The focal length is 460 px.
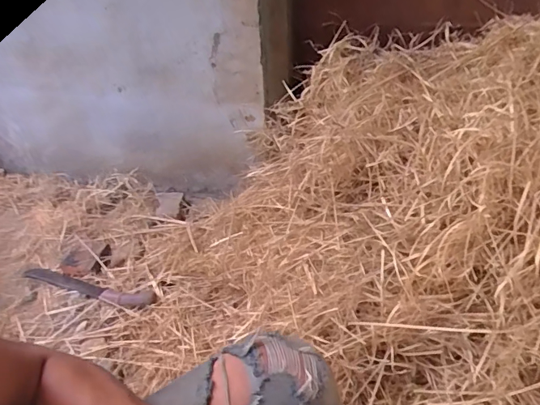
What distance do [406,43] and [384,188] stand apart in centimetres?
33.2

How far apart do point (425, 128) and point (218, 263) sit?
517mm

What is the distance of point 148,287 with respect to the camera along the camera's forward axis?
1097mm

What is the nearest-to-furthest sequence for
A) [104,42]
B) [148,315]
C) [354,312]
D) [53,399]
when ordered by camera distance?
[53,399], [354,312], [148,315], [104,42]

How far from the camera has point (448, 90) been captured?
2.723 feet

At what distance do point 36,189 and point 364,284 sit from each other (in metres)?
1.15

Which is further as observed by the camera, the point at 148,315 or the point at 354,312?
the point at 148,315

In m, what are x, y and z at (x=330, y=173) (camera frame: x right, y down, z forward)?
(0.119, -0.056, 0.905)

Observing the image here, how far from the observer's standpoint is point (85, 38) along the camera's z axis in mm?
1181

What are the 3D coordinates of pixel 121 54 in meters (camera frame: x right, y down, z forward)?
(-0.378, -0.377, 1.182)

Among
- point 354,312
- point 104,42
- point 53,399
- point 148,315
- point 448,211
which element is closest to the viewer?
point 53,399

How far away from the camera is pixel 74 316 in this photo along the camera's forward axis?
109.4 centimetres

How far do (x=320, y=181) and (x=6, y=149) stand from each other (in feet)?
3.77

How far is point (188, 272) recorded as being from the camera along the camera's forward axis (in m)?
1.08

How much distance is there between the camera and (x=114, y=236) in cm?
130.0

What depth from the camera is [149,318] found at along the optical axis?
103.2cm

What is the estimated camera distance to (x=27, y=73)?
1.33m

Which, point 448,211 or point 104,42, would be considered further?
point 104,42

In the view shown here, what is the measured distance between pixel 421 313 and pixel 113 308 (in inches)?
27.57

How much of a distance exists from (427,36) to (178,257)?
2.435 feet

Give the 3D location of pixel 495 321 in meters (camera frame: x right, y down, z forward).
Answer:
(0.341, 0.180, 0.700)

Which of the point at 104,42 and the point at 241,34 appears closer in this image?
the point at 241,34

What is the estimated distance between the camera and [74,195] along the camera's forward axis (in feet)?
4.56
